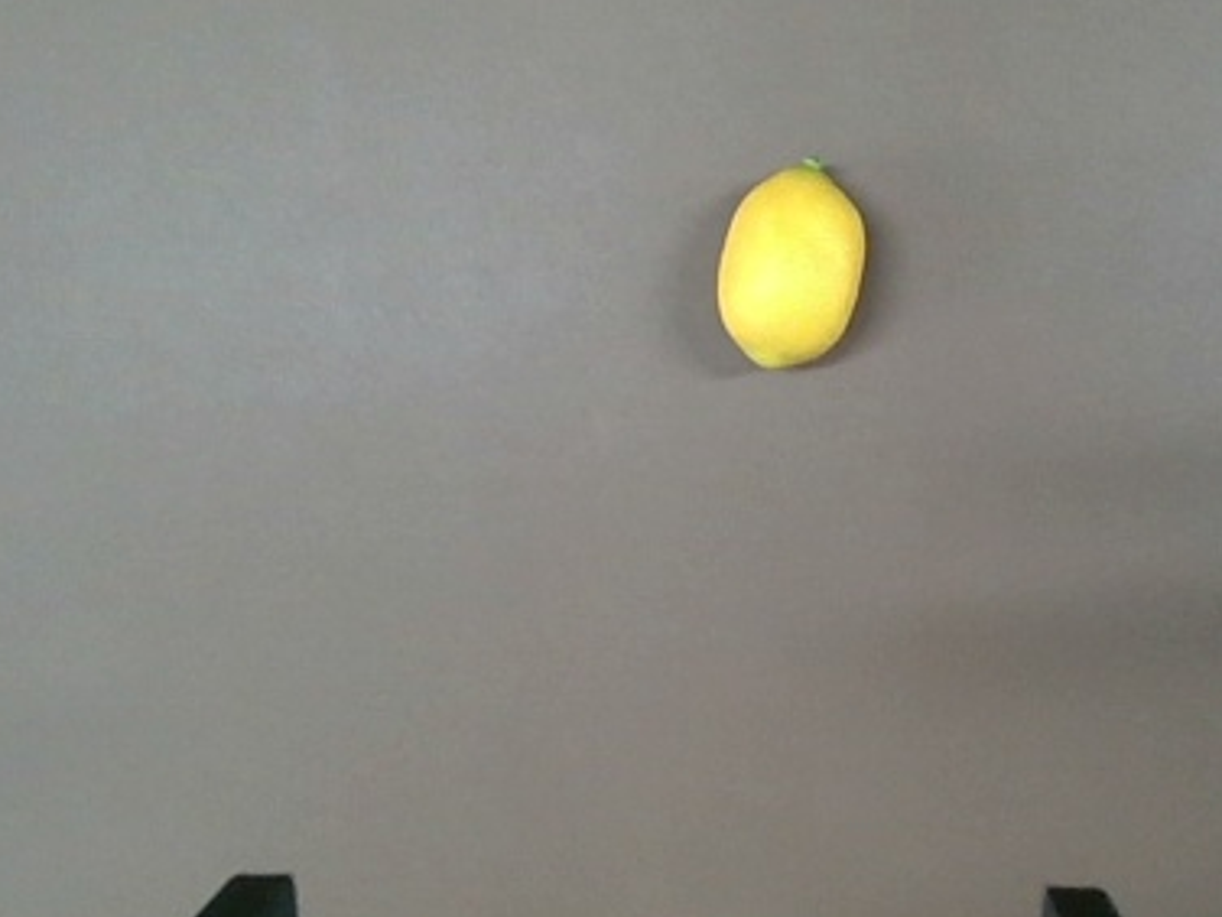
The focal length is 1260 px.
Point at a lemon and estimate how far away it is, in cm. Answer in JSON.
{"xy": [794, 239], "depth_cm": 52.2}
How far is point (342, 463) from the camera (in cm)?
60.2
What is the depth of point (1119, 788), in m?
0.61
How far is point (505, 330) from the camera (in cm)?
59.4
